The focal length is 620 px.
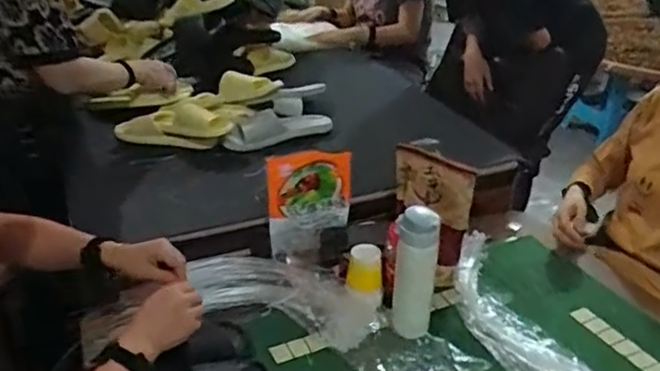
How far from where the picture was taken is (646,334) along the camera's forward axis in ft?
3.483

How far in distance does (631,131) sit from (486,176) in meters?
0.304

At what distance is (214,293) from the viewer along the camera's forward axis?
1067 mm

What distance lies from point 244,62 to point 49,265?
3.250 feet

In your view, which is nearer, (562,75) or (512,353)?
(512,353)

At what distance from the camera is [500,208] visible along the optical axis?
1.358 metres

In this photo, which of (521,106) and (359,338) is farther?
(521,106)

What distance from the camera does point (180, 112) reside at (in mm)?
1348

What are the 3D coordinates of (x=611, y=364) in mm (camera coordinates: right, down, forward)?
(453, 287, 989)

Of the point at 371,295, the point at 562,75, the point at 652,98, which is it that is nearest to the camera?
the point at 371,295

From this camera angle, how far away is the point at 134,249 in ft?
3.053

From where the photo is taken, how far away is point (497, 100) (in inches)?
71.75

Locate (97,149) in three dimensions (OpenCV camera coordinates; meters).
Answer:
(-0.496, -0.076, 1.311)

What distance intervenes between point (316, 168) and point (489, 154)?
0.874 metres

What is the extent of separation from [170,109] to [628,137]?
3.184 ft

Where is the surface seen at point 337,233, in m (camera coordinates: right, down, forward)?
(0.015, 0.093, 1.201)

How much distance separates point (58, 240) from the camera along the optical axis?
0.927 meters

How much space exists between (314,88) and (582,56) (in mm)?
802

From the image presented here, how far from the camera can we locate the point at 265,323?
3.314ft

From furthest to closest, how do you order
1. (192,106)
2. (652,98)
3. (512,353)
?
(192,106) > (652,98) > (512,353)

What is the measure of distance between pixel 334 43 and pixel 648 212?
111.3cm

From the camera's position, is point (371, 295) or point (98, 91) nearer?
point (371, 295)

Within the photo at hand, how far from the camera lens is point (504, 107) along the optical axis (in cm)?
183.7
